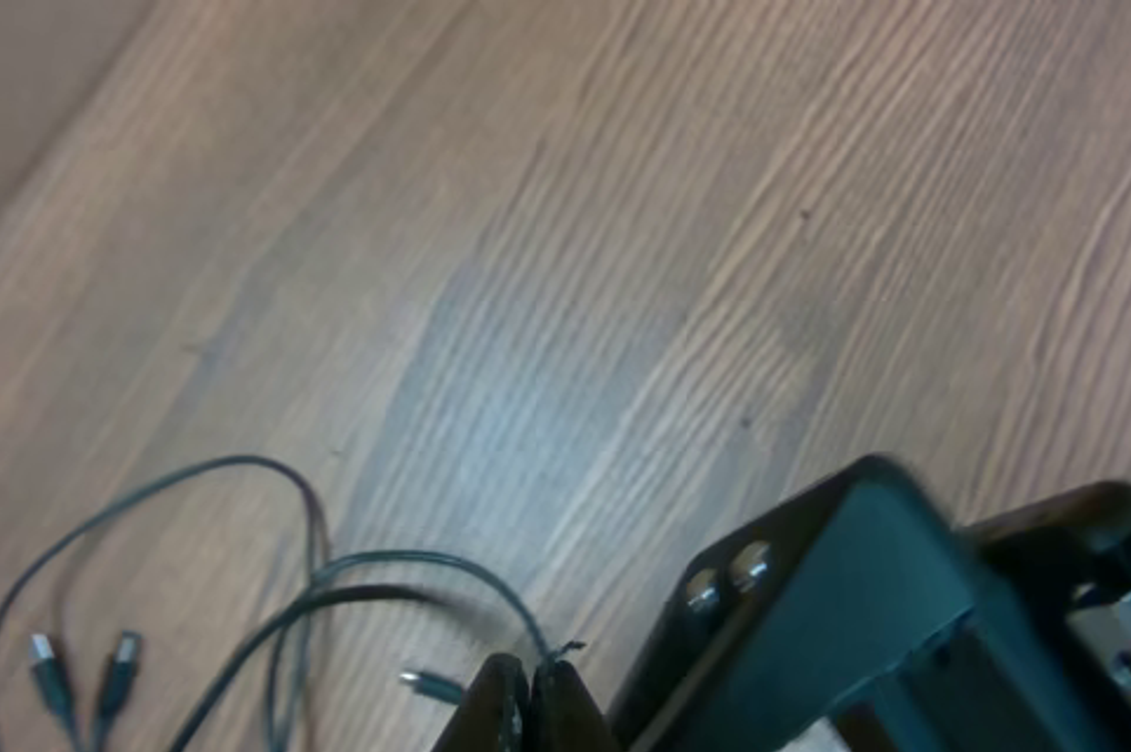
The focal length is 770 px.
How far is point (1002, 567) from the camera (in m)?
0.108
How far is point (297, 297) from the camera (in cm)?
42.3
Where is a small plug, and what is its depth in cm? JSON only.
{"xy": [121, 673], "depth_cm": 38.2}
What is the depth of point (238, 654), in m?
0.386
